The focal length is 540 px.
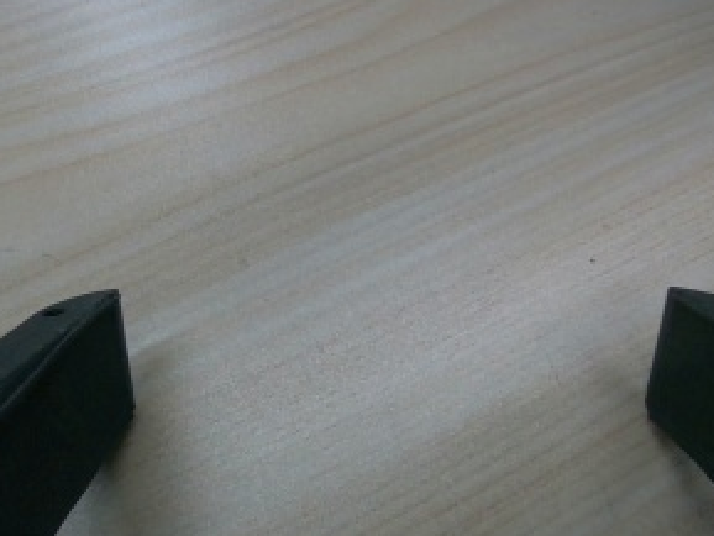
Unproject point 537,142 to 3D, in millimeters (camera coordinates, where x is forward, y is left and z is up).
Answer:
(161, -54, 38)

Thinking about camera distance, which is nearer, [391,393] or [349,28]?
[391,393]

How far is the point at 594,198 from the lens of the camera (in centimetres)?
15.2

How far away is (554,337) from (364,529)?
64 mm

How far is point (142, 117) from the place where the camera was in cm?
16.3

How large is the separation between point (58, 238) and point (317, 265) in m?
0.071

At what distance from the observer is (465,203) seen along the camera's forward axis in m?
0.151

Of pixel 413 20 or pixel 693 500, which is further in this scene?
pixel 413 20

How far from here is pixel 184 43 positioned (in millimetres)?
178

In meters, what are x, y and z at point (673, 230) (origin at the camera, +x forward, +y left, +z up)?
(0.148, -0.087, 0.010)

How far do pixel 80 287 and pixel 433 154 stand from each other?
0.341 feet

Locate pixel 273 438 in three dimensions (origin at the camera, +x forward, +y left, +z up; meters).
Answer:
(0.121, 0.019, -0.039)

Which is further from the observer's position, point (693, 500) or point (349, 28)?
point (349, 28)

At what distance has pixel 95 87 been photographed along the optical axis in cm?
16.8

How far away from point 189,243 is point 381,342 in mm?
58

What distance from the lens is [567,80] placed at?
173 millimetres

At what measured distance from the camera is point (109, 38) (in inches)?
7.03

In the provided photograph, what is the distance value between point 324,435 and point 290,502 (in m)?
0.016

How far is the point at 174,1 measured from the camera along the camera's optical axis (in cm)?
18.8

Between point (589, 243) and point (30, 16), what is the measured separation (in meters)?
0.198

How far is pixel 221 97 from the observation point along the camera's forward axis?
167 millimetres
